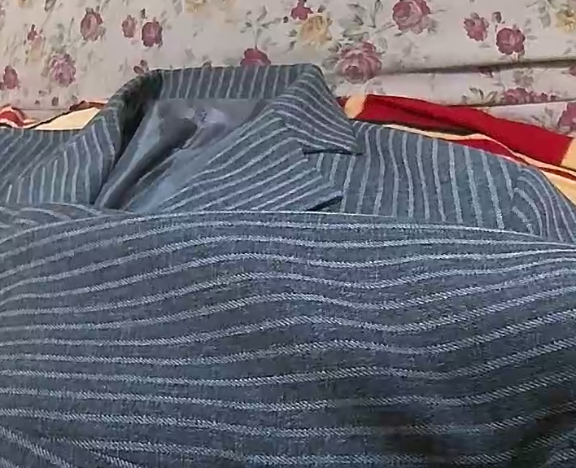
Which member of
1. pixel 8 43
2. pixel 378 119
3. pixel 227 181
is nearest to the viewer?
pixel 227 181

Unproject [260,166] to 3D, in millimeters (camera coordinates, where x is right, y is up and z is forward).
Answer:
(-14, 33, 243)

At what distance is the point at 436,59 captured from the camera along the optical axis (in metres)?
0.31

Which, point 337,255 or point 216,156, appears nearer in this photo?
point 337,255

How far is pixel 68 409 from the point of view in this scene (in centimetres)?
13.0

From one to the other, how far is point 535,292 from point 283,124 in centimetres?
16.9

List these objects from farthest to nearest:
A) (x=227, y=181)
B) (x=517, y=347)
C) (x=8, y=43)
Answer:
(x=8, y=43)
(x=227, y=181)
(x=517, y=347)

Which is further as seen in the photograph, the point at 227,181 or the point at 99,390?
the point at 227,181

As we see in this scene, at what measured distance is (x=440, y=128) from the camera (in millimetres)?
305

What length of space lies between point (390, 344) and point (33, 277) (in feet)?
0.45

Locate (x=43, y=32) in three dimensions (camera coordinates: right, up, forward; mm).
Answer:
(-228, 197, 403)

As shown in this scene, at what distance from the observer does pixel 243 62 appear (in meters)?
0.36

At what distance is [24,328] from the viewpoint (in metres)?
0.16

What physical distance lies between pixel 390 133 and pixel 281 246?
0.446 feet

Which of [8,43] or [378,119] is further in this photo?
[8,43]

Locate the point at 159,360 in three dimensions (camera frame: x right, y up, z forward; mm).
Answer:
(-38, -35, 140)

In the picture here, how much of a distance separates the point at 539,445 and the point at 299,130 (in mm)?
195

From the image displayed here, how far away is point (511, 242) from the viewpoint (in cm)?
14.1

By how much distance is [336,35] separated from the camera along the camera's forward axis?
33.0 centimetres

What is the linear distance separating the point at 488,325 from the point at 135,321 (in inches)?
4.16

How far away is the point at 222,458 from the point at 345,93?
0.908ft

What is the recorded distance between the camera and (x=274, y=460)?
11.5 cm

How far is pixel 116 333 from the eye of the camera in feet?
0.50
